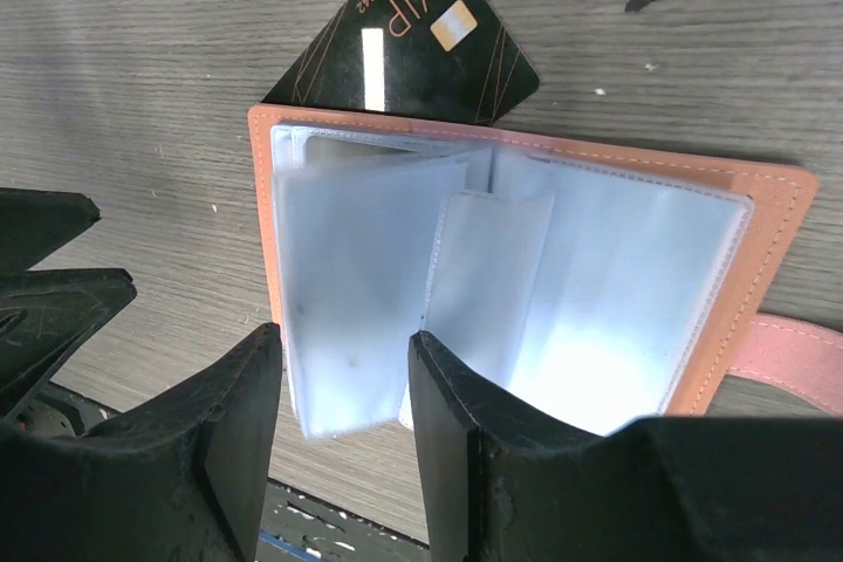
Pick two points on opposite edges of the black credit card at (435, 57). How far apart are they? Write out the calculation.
Actual span ≈ 6.9 cm
Edges: (309, 45), (533, 68)
Apparent span = sqrt((533 - 309)^2 + (68 - 45)^2) = 225 px
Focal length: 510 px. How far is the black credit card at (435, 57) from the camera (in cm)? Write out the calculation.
Distance = focal length * actual span / apparent span = 510 * 6.9 / 225 = 15.6 cm
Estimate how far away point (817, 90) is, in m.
0.111
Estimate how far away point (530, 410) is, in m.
0.086
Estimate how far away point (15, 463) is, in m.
0.036
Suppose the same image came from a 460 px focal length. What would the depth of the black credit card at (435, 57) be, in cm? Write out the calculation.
Distance = focal length * actual span / apparent span = 460 * 6.9 / 225 = 14.1 cm
